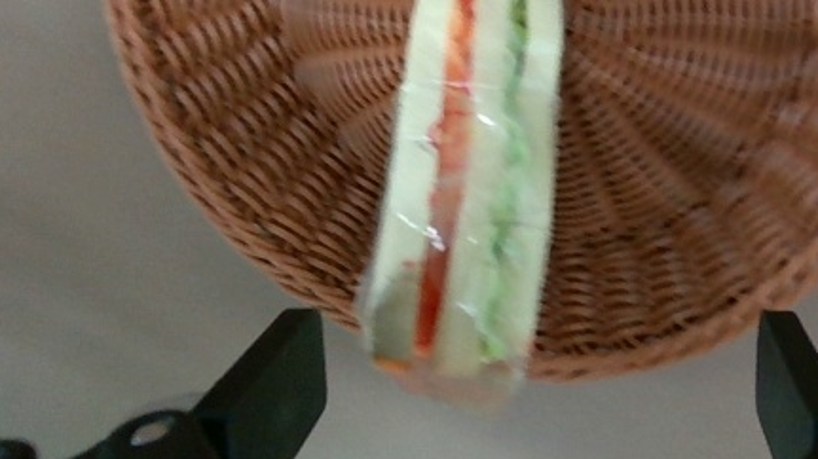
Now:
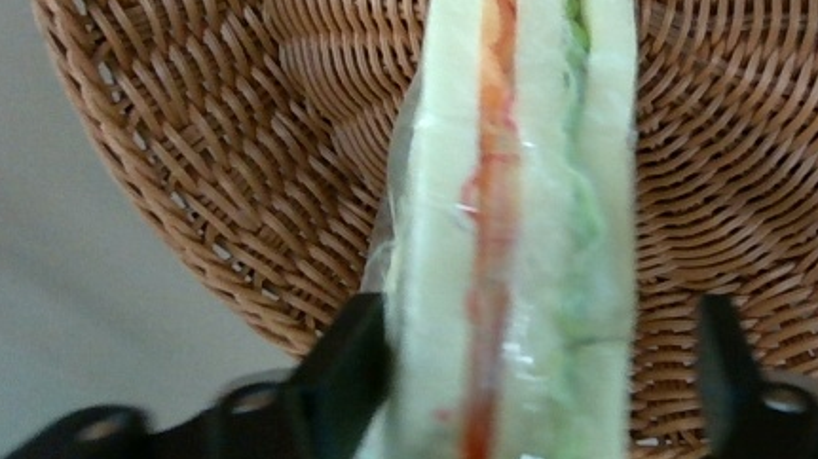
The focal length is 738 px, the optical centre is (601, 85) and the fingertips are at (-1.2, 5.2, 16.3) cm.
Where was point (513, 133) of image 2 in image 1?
[467, 94]
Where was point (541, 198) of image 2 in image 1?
[484, 134]
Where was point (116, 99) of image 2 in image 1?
[176, 107]
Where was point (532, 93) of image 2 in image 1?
[482, 69]
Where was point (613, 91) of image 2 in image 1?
[542, 67]
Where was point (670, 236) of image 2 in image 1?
[610, 191]
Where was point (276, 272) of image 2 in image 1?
[301, 241]
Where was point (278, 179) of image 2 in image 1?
[298, 170]
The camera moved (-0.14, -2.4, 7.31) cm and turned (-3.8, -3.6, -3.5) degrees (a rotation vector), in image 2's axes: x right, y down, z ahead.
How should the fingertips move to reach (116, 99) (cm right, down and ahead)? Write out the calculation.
In image 1: (176, 107)
Lens distortion: small
Without the rotation = (176, 107) rotated by (3.8, 3.6, 3.5) degrees = (236, 34)
Disparity in x = 236 - 116 = 120 px
Pixels from centre = 236 - 601 = -365 px
Depth = (focal length * move right - pixels from centre * move ahead) / disparity = (738 * (-0.14) - (-365) * 7.31) / 120 = (-103.32 - (-2668.15)) / 120 = 2564.83 / 120 = 21.4 cm
Right of the camera = (x - centre x) * depth / focal length = (116 - 601) * 21.4 / 738 = -14.1 cm
Down from the camera = (y - centre y) * depth / focal length = (99 - 85) * 21.4 / 738 = 0.4 cm
From the fingertips = (right, down, depth) - fingertips = (-14.1, 0.4, 21.4) - (-1.2, 5.2, 16.3) = (-12.9, -4.8, 5.1) cm
If I closed now, would that point be between the fingertips? no
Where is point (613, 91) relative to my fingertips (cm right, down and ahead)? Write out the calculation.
In image 1: (542, 67)
Lens distortion: small
Without the rotation = (542, 67) rotated by (3.8, 3.6, 3.5) degrees = (591, 16)
Disparity in y = 16 - 91 = -75 px
Pixels from centre = 16 - 85 = -69 px
Depth = (focal length * move down - pixels from centre * move ahead) / disparity = (738 * (-2.4) - (-69) * 7.31) / (-75) = (-1771.2 - (-504.39)) / (-75) = -1266.81 / (-75) = 16.9 cm
Right of the camera = (x - centre x) * depth / focal length = (613 - 601) * 16.9 / 738 = 0.3 cm
Down from the camera = (y - centre y) * depth / focal length = (91 - 85) * 16.9 / 738 = 0.1 cm
From the fingertips = (right, down, depth) - fingertips = (0.3, 0.1, 16.9) - (-1.2, 5.2, 16.3) = (1.5, -5.1, 0.6) cm
If I closed now, would that point be between the fingertips? no
